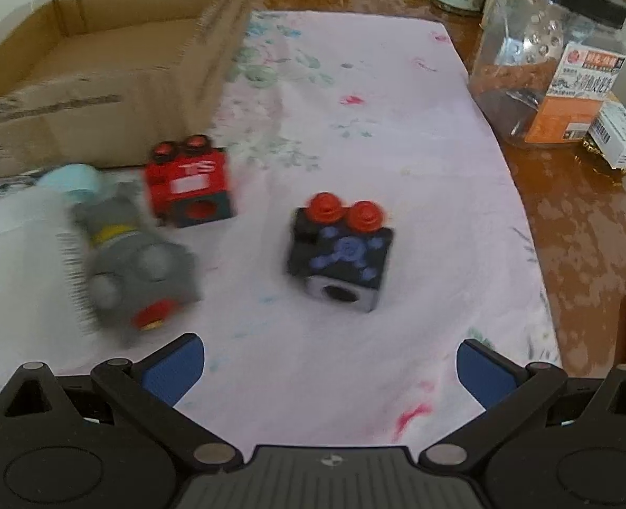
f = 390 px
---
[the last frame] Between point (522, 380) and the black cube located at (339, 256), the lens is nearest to point (522, 380).
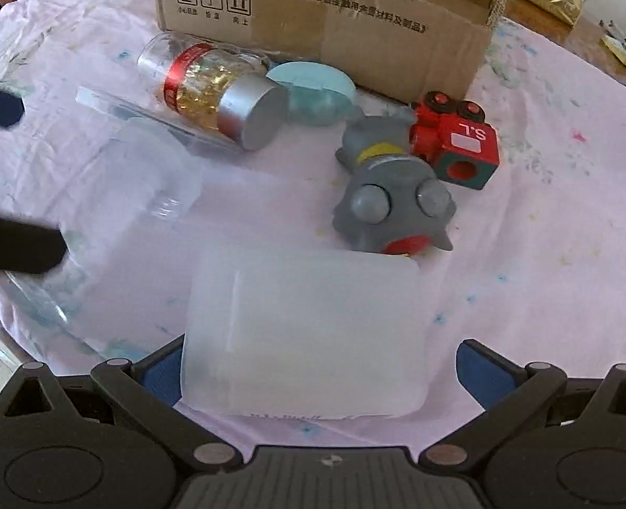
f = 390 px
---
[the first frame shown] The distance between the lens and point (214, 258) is 0.209 m.
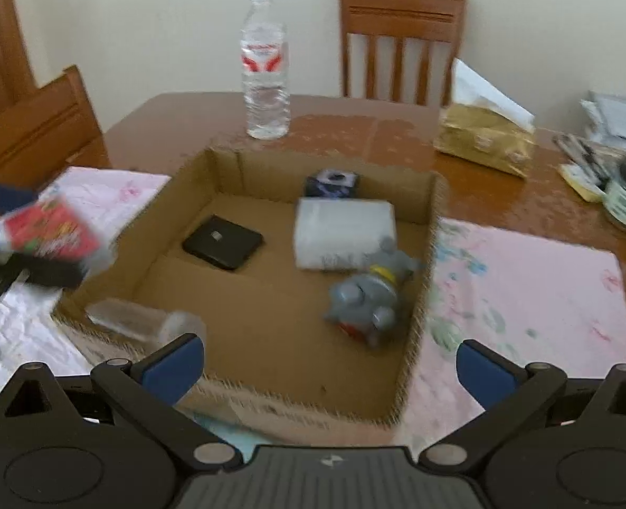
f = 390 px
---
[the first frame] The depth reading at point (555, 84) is 0.215 m.
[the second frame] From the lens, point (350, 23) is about 0.205 m away.
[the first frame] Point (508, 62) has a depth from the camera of 0.246 m.
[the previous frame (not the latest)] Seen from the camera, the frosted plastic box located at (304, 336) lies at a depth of 0.107 m.
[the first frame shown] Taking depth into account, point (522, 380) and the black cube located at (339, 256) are 0.107 m apart.
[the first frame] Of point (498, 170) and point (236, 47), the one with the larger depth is point (236, 47).
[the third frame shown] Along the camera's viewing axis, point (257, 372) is 0.276 m out.
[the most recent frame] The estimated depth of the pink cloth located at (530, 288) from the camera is 0.327 m.
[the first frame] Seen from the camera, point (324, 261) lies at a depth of 0.179 m.
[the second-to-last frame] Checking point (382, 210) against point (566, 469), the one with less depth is point (566, 469).
